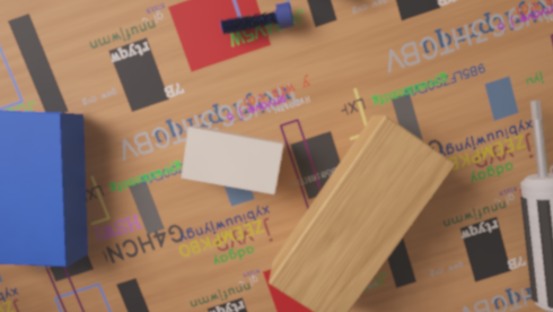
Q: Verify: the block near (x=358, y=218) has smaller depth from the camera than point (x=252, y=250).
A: Yep
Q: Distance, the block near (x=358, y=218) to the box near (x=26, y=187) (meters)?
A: Approximately 0.169 m
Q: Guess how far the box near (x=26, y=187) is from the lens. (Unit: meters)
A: Approximately 0.200 m
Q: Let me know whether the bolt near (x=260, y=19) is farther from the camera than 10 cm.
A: Yep
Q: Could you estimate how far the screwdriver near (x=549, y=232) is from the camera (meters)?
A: Approximately 0.184 m
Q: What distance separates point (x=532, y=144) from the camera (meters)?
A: Approximately 0.202 m
